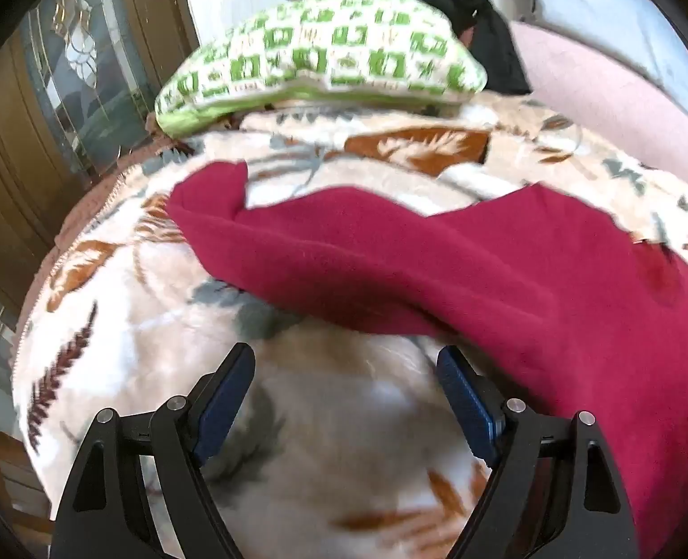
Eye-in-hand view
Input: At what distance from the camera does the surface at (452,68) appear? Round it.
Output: I'd estimate 24 cm.
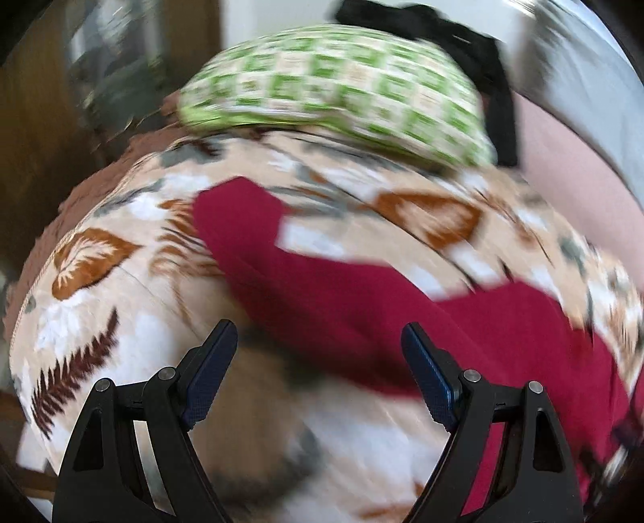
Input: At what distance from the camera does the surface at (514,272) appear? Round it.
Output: I'd estimate 27 cm.
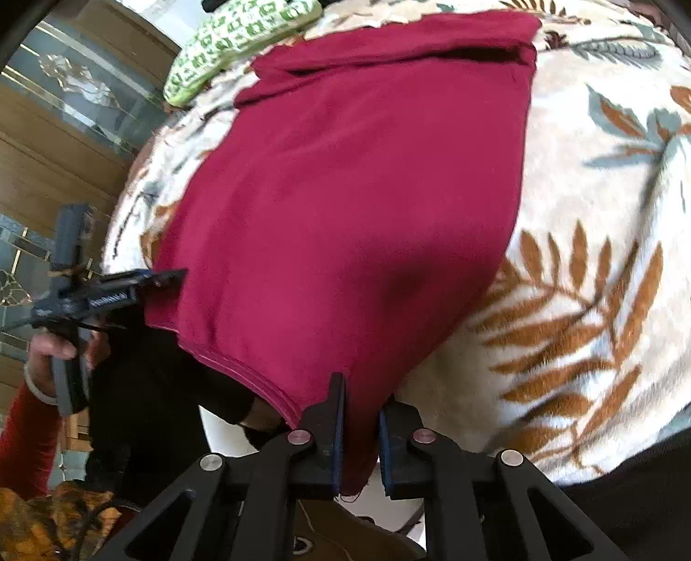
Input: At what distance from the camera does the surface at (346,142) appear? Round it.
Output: I'd estimate 19 cm.
